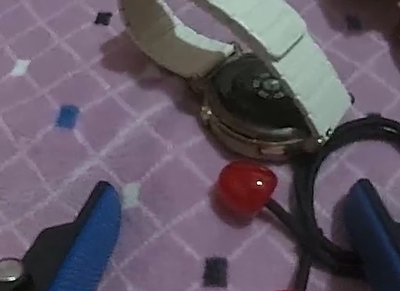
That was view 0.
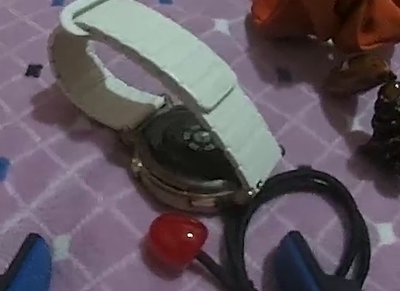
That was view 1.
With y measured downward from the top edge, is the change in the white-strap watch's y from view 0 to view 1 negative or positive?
Positive.
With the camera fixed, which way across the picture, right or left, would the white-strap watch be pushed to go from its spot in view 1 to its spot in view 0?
Right.
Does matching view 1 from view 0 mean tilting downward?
No.
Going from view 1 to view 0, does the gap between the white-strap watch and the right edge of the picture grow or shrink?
Shrink.
